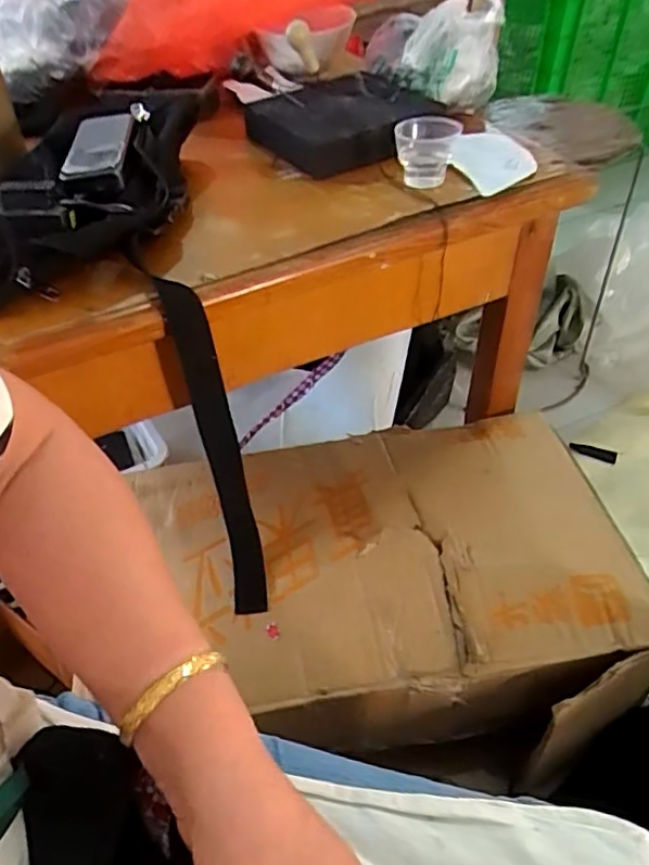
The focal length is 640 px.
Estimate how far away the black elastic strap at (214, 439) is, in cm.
55.3
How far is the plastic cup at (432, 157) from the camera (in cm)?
55.7
